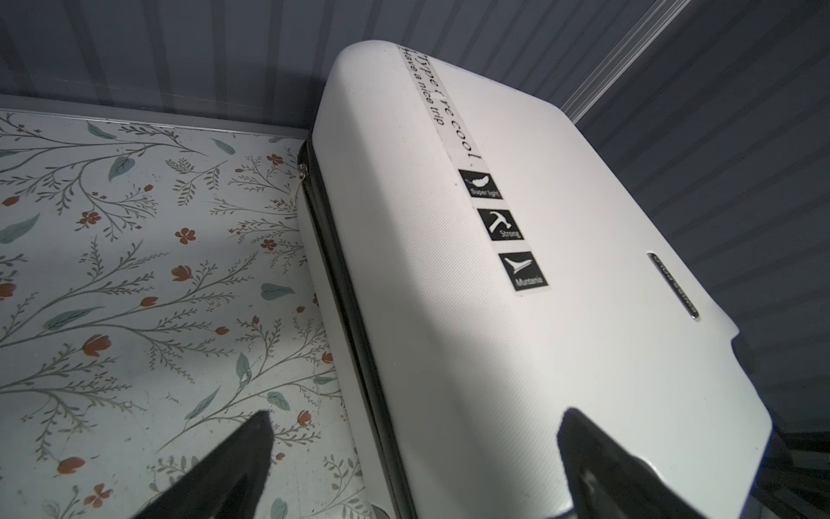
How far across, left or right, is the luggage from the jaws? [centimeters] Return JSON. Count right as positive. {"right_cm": 4.8}
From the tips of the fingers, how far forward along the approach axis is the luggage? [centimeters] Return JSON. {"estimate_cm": 5.6}
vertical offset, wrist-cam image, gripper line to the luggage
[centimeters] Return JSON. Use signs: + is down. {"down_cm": -0.7}
